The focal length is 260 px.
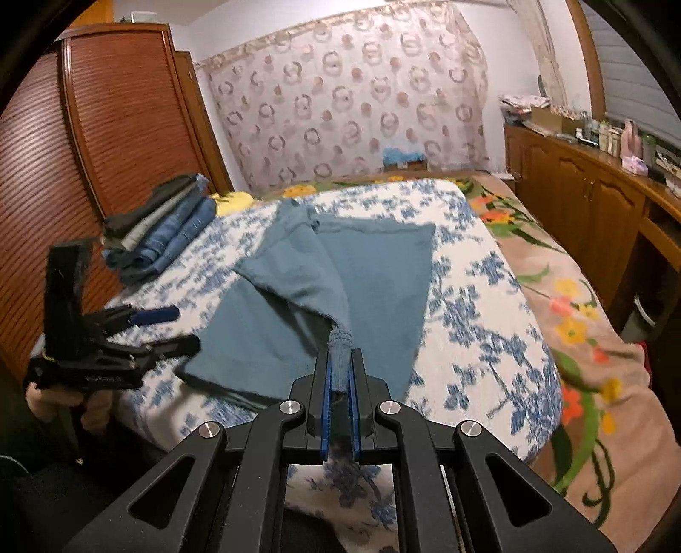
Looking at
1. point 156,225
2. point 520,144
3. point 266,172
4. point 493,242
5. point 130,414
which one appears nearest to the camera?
point 130,414

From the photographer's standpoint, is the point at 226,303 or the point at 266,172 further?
the point at 266,172

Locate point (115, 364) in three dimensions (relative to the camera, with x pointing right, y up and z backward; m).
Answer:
(-0.161, -0.053, -0.136)

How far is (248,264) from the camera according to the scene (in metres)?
0.307

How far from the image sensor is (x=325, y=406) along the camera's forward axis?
8.2cm

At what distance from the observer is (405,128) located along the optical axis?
170.9 cm

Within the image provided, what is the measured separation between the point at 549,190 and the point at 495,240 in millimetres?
994

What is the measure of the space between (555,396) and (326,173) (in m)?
2.217

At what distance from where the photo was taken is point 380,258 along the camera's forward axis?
0.928 ft

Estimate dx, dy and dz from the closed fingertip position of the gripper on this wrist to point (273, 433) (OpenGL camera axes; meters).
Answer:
(-0.019, -0.003, 0.063)

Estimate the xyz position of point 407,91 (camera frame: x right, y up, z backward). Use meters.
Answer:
(0.505, 1.478, -1.516)

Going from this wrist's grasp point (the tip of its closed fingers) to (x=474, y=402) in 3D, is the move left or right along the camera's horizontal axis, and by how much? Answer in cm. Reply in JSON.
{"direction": "right", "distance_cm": 8.2}

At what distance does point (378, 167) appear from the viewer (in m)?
1.958

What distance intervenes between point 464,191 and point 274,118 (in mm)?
1631

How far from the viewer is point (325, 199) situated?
49.5cm

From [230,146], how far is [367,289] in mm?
2401

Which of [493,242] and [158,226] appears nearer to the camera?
[493,242]

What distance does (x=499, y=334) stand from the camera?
0.563ft

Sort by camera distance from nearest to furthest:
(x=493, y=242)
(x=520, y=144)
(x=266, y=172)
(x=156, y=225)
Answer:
1. (x=493, y=242)
2. (x=156, y=225)
3. (x=520, y=144)
4. (x=266, y=172)

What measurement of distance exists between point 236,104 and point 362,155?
118.4 centimetres

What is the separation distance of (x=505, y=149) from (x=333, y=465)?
233.2cm

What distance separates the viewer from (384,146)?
1839 millimetres

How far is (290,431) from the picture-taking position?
71 millimetres

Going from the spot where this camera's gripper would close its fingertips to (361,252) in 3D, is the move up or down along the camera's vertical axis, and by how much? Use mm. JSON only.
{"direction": "up", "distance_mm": 80}

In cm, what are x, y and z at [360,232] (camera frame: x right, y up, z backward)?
(2.7, 7.5, -33.7)

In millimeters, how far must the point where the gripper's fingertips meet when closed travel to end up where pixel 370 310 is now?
101
